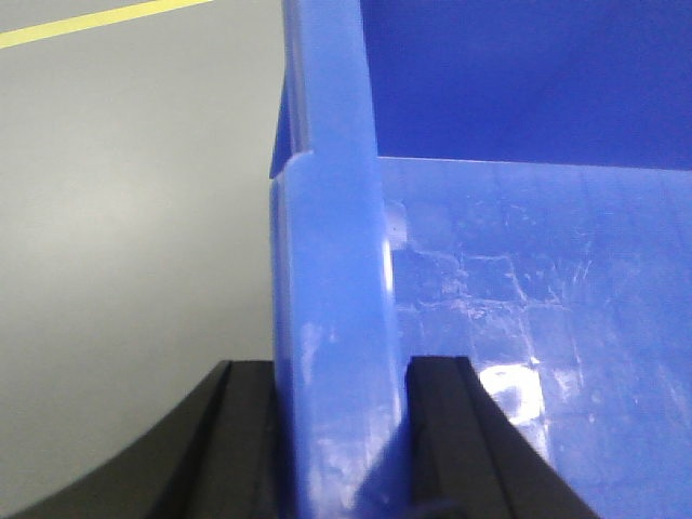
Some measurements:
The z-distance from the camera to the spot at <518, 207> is 12.5 in.
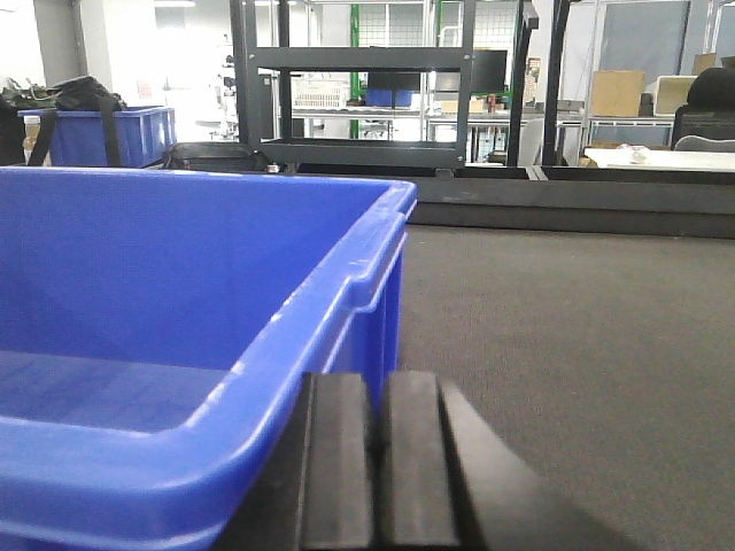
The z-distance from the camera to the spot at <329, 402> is 3.8 in.
